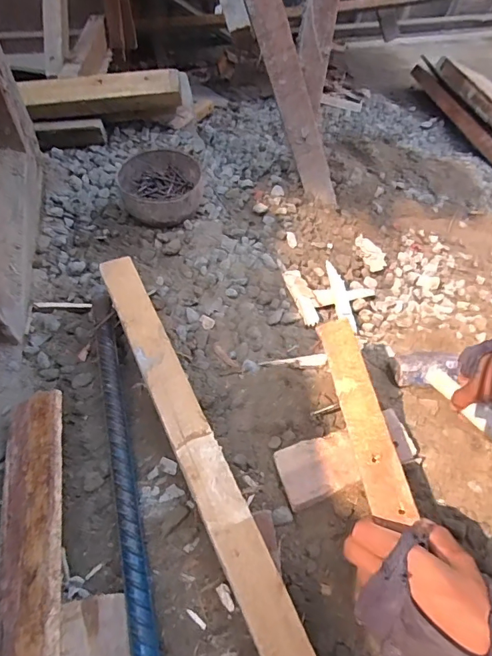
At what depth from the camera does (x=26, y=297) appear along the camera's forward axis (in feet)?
2.054

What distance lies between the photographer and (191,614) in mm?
429

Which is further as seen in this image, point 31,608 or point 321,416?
point 321,416

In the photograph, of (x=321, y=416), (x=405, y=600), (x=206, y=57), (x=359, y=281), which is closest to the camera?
(x=405, y=600)

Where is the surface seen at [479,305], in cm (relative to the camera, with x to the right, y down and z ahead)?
(43.7, -4.3, 84.9)

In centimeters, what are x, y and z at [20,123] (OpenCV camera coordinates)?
(-37.5, -34.0, 75.1)

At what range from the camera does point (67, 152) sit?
0.903 meters

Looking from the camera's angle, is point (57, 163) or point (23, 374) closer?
point (23, 374)

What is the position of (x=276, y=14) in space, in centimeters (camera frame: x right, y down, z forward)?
(4.9, -51.1, 73.7)

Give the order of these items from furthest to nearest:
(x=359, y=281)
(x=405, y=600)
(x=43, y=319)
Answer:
(x=359, y=281) → (x=43, y=319) → (x=405, y=600)

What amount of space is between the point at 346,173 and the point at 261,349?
53.7 cm

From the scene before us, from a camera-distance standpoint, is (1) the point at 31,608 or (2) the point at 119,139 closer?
(1) the point at 31,608

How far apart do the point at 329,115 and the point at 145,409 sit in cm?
154.7

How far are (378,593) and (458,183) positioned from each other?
121.2 cm

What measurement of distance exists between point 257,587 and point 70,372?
34.0 cm

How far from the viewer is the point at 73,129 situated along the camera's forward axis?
89.6cm

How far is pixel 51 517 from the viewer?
0.420 m

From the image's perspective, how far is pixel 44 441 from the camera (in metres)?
0.459

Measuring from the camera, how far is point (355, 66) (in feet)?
7.923

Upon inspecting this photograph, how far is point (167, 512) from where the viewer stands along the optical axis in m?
0.472

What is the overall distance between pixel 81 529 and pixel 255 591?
0.642 ft

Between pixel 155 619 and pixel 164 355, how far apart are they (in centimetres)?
25.4

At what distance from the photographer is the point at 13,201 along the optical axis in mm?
711
